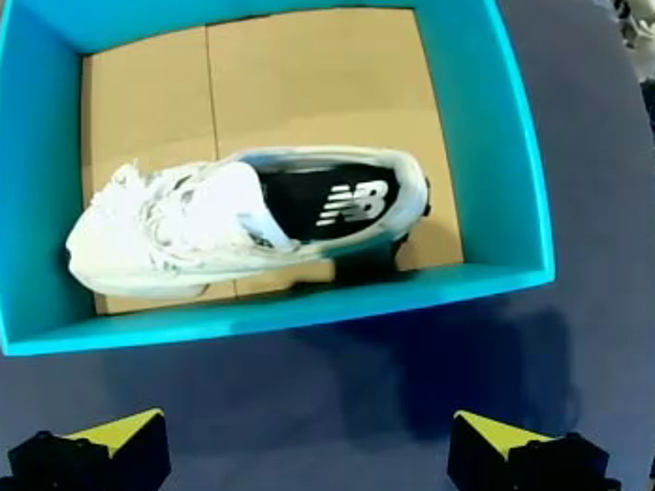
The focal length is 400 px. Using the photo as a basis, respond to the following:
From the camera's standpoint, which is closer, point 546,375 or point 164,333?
point 164,333

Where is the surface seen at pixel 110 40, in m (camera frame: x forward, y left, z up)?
(0.326, 0.220, 0.218)

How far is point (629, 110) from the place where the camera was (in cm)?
37.3

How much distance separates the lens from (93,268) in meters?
0.272

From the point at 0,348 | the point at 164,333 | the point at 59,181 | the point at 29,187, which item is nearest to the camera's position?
the point at 164,333

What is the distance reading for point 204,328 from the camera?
0.207 meters

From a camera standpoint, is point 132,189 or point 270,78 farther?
point 270,78

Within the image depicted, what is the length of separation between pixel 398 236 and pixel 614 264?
0.994ft

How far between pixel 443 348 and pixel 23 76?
451 millimetres

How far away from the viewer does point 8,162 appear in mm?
222

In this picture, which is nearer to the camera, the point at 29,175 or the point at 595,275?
the point at 29,175

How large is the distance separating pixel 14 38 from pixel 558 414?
0.645 meters

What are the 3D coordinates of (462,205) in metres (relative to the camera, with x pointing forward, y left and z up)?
(0.340, -0.120, 0.036)

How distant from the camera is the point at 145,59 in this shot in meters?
0.342

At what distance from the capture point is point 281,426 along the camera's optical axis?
345 millimetres

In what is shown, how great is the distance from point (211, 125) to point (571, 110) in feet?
1.259

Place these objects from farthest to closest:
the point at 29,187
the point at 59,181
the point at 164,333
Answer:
the point at 59,181 → the point at 29,187 → the point at 164,333

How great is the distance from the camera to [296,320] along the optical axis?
0.685 ft

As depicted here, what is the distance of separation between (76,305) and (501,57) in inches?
15.52

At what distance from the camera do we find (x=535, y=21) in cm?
36.9

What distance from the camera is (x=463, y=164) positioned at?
0.323 metres

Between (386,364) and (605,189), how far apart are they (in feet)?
1.036

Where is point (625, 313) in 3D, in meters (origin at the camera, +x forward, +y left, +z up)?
(0.366, -0.354, -0.072)
